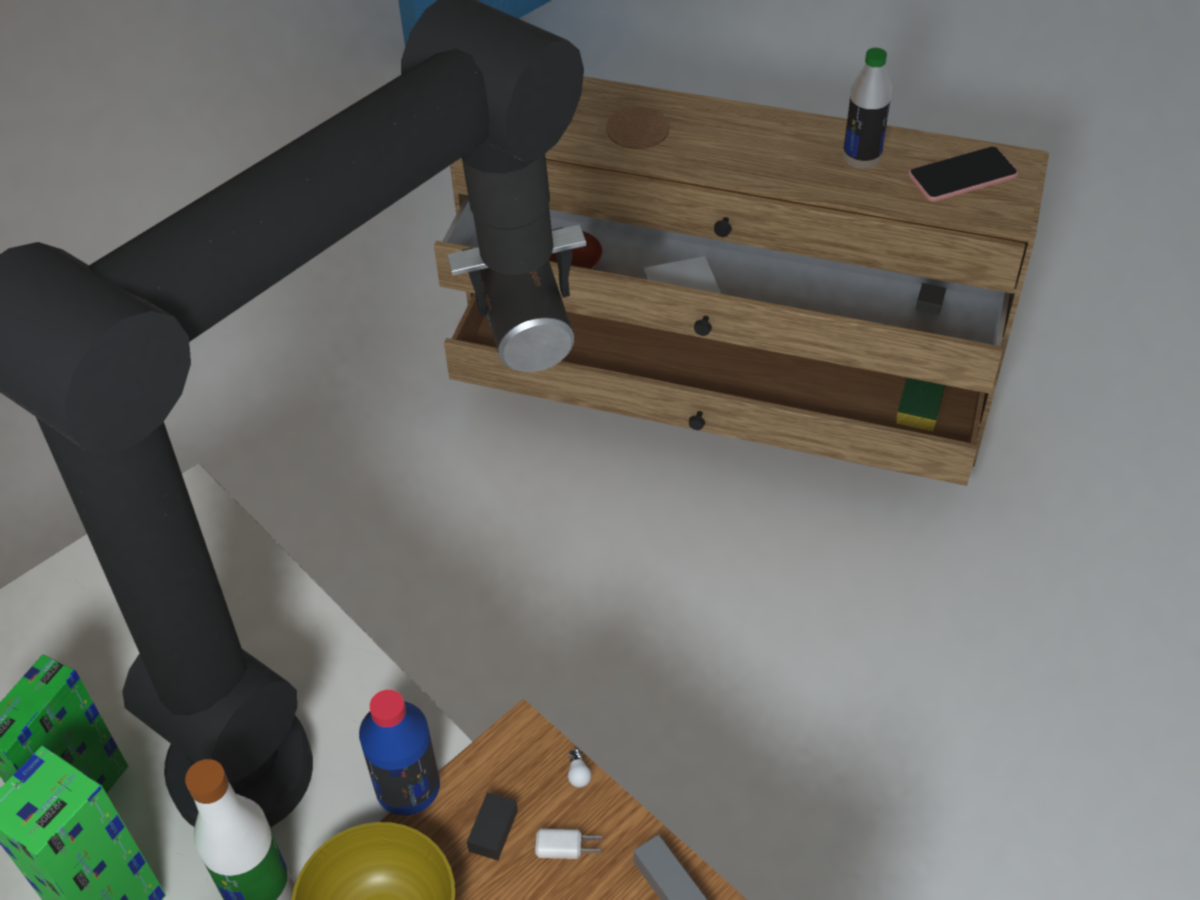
How far off is the surface at [34, 829] from the bottle at [399, 754]? A rough figure will do.

I get 1 ft.

How far off is the surface at [135, 714] from the block at [492, 826]? A rough figure will do.

I get 1 ft.

How far off is the surface at [191, 396] from the bulb at [578, 769]? A rough figure will do.

I get 5 ft.

How far off is the surface at [902, 587] from the surface at [1169, 11]? A rough figure will do.

I get 6 ft.

How far off is the surface at [821, 647] from the surface at [179, 655]? A rough figure will do.

I get 4 ft.

camera to the surface at [34, 829] longer than camera to the block at [492, 826]? True or false?

false

I want to know how far the bulb at [578, 769] is from the camera. A rough figure will do.

5 ft or so.

